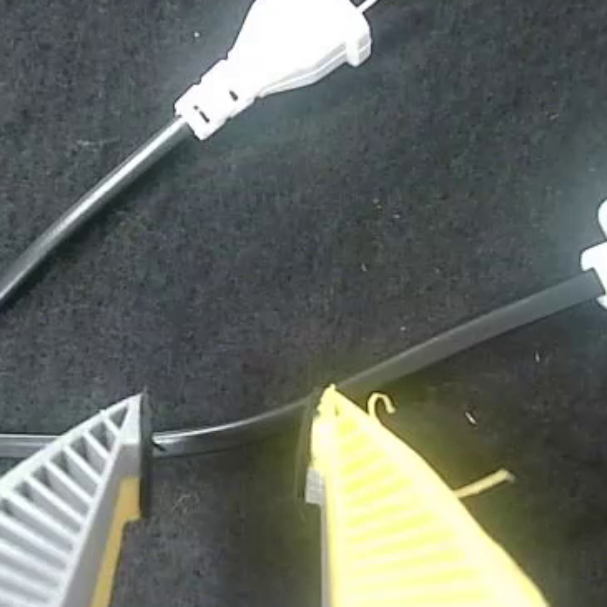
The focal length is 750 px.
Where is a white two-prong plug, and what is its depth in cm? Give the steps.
Location: (303, 27)
Edge pixels: (249, 8), (333, 69)
Apparent span = √((333 − 249)² + (69 − 8)²) = 104 px
Actual span ≈ 2.0 cm
Depth = focal length × actual span ÷ apparent span = 750 × 2.0 ÷ 104 = 14.4 cm
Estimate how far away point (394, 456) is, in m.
0.106
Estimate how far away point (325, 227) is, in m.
0.150
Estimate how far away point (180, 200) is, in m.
0.156
